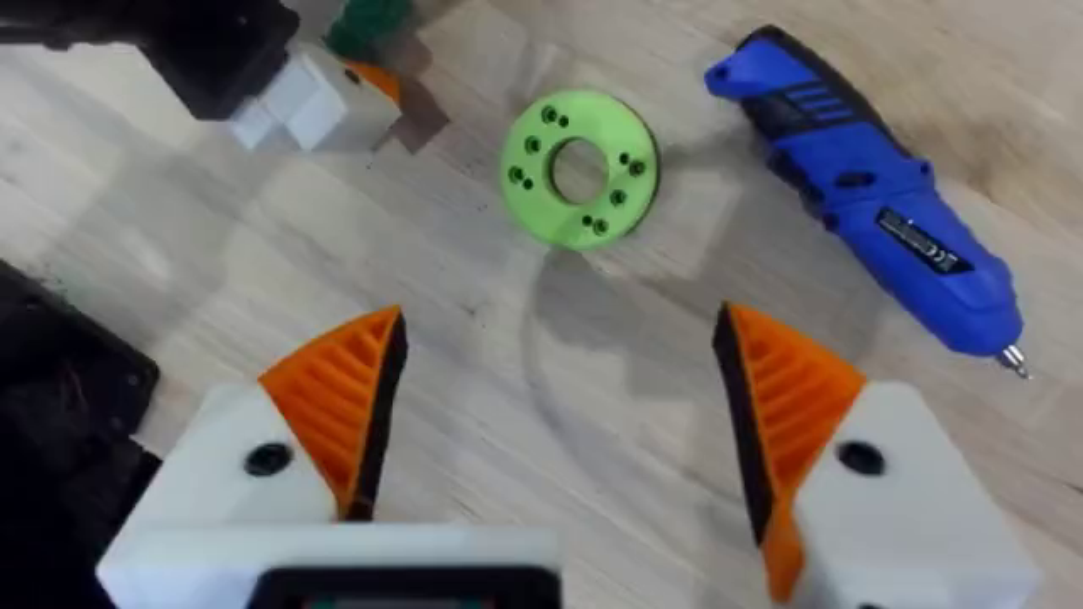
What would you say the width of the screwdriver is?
Approximately 6 cm

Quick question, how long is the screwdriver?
Approximately 20 cm

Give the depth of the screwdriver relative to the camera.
Approximately 30 cm

